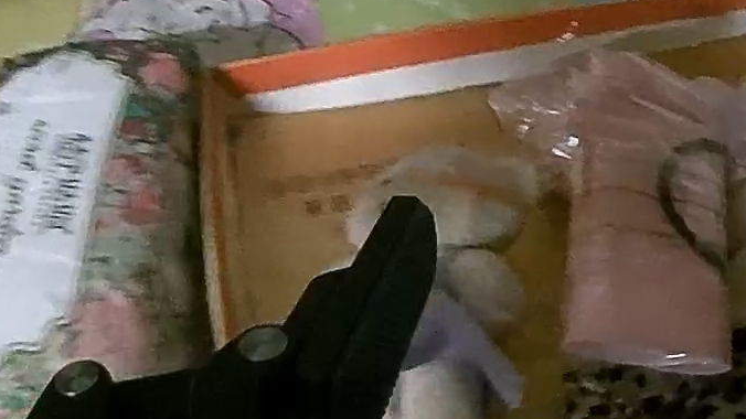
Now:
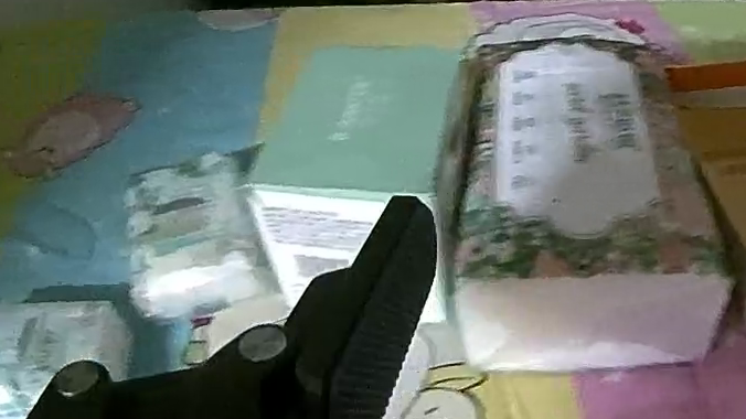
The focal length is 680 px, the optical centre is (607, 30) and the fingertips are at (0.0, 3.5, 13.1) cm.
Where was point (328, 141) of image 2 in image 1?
out of view
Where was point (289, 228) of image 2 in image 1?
out of view
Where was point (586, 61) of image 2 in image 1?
[75, 81]
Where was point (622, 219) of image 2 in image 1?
[13, 351]
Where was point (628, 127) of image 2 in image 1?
[71, 192]
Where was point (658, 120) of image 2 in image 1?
[119, 178]
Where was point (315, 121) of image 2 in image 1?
out of view
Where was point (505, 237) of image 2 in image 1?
out of view
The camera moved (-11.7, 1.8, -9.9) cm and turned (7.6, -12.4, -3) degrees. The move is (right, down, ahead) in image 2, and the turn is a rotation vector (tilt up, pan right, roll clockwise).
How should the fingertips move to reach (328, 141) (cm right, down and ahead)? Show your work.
In image 1: out of view, so can't triangulate
Estimated depth ≈ 21.3 cm
Right of the camera ≈ -9.4 cm
Down from the camera ≈ 3.7 cm
Offset = (right, down, depth) − fingertips = (-9.4, 3.7, 21.3) − (0.0, 3.5, 13.1) = (-9.4, 0.2, 8.2) cm
Between the fingers? no
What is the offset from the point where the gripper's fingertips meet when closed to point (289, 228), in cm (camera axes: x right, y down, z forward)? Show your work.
In image 1: out of view, so can't triangulate
Estimated depth ≈ 19.9 cm
Right of the camera ≈ -10.4 cm
Down from the camera ≈ 6.5 cm
Offset = (right, down, depth) − fingertips = (-10.4, 6.5, 19.9) − (0.0, 3.5, 13.1) = (-10.4, 3.0, 6.8) cm
Between the fingers? no
